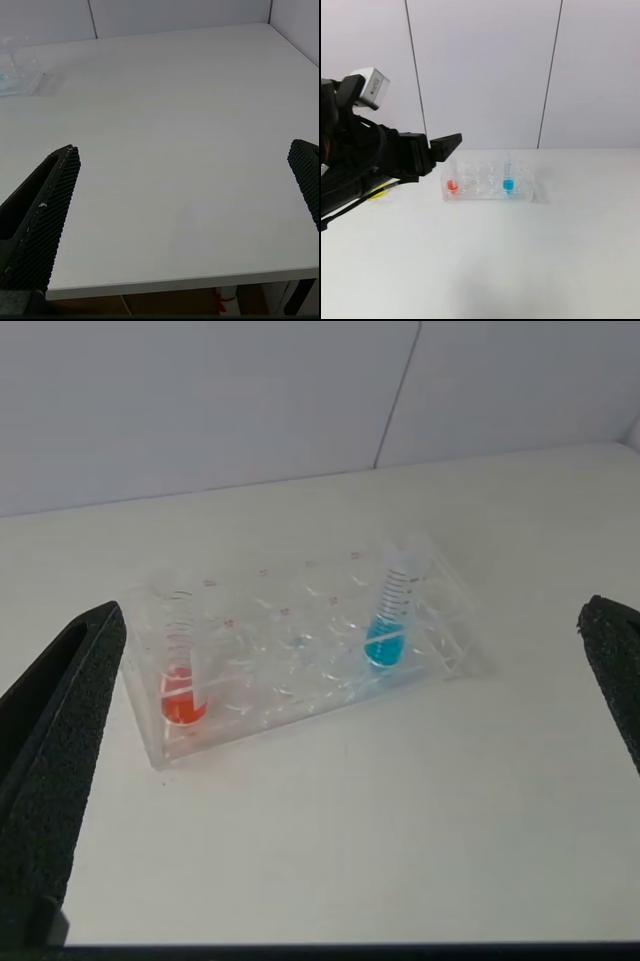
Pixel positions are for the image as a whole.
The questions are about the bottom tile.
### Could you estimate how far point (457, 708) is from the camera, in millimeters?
454

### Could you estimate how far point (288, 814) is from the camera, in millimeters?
373

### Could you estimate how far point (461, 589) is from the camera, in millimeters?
537

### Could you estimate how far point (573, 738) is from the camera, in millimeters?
456

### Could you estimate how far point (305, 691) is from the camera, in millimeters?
429

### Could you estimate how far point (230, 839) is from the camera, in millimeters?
356

